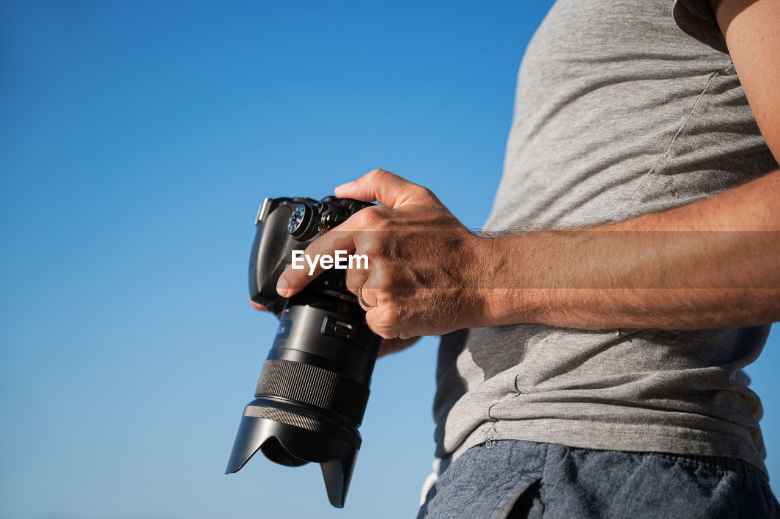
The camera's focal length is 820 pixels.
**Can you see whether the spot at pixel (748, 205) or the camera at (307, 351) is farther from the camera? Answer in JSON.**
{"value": "camera at (307, 351)"}

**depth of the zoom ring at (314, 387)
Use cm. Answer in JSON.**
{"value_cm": 59.3}

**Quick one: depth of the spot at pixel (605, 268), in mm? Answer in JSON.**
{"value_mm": 487}

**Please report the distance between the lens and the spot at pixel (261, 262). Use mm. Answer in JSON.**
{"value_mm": 634}

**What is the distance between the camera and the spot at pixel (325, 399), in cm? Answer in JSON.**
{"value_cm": 59.1}

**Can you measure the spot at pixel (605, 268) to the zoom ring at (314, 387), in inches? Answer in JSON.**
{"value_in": 9.0}

